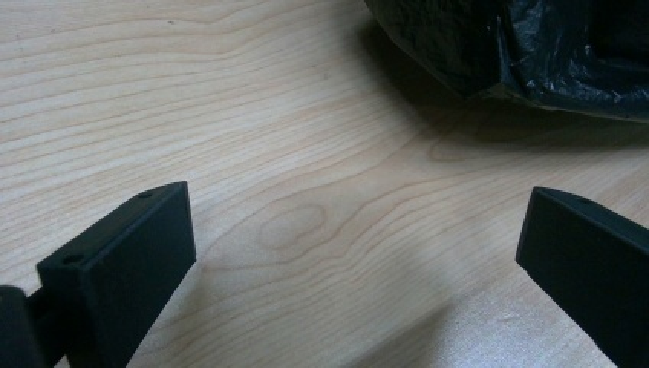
Question: What depth would a depth sensor at the camera report for the point at x=571, y=105?
Answer: Depth: 4.6 in.

Question: Tell me the distance between the camera and the point at x=380, y=345.
Answer: 3.9 in or so.

Question: how far away is the point at x=236, y=262 from the camera in this shot
Answer: It's roughly 4.2 in from the lens.

Question: Of the two, the point at x=450, y=160 and the point at x=60, y=230, which is closest to the camera?
Answer: The point at x=60, y=230 is in front.

Question: Roughly how far is the point at x=95, y=204 from the point at x=236, y=262 in the actual scene?
Answer: Looks like 2.0 in.

Question: distance camera the point at x=603, y=198
Answer: About 5.7 in.

Question: How far does the camera sit from the point at x=95, y=204?
Answer: Roughly 4.3 in from the viewpoint.

